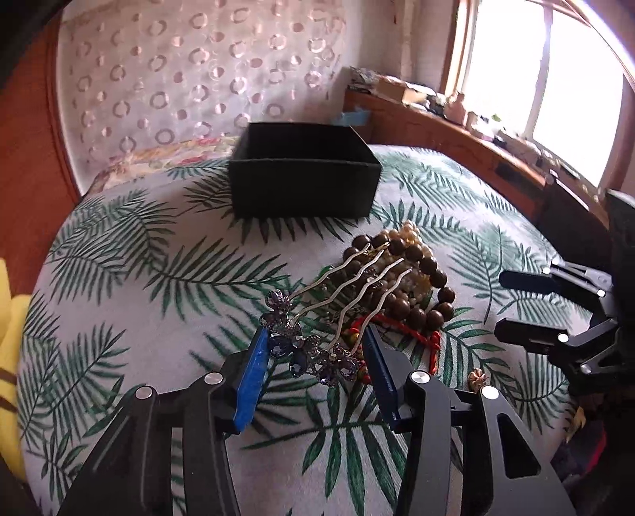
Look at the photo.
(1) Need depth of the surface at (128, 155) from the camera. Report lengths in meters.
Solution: approx. 0.907 m
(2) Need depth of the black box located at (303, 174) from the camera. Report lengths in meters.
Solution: approx. 0.185 m
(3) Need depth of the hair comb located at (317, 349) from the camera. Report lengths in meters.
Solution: approx. 0.112 m
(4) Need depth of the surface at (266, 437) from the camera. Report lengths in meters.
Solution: approx. 0.100 m
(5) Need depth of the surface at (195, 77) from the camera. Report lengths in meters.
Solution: approx. 1.218 m
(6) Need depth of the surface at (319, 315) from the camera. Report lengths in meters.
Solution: approx. 0.153 m
